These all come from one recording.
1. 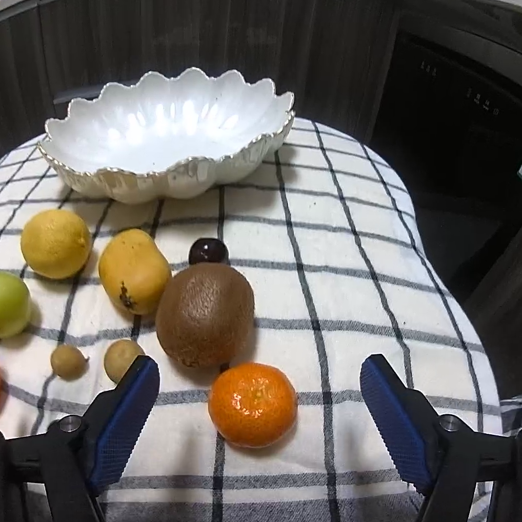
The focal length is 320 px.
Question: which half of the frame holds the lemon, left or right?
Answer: left

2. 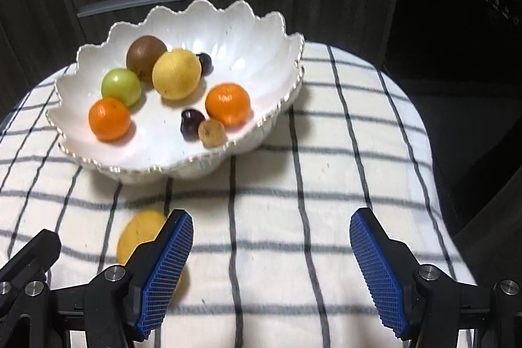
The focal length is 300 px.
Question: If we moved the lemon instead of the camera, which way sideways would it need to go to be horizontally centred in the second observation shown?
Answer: right

